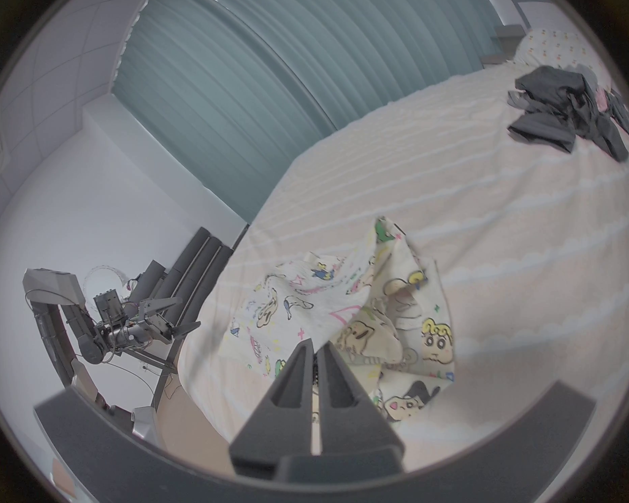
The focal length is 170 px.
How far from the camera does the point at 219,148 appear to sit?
1521mm

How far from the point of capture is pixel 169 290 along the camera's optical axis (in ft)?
4.687

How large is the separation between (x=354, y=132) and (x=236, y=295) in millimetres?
894

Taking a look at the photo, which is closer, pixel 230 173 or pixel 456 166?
pixel 456 166

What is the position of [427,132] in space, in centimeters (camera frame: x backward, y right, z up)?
(-36.6, 30.8, 31.8)

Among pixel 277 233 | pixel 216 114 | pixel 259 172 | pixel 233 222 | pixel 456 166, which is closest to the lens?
pixel 456 166

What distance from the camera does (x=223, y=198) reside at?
2.060 meters

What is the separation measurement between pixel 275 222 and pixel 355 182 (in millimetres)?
315

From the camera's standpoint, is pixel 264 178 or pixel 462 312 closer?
pixel 462 312

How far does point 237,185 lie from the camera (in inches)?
74.21

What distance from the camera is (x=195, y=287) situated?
5.481 ft

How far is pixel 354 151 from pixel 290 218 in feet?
1.137

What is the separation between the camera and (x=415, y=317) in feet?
0.547

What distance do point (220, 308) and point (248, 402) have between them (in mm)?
327

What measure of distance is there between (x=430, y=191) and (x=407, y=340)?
9.42 inches

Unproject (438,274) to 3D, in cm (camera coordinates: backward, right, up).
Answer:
(-17.7, 14.4, -2.6)

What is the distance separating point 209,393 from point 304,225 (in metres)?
0.450

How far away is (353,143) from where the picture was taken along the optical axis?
2.160 ft

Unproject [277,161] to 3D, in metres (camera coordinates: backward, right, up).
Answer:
(-1.588, -0.361, 0.891)

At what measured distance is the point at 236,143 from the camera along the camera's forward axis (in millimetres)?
1474

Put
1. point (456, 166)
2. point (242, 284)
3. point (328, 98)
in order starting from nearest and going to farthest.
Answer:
point (456, 166) < point (242, 284) < point (328, 98)

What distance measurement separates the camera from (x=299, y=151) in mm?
1465

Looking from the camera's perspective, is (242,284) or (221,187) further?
(221,187)
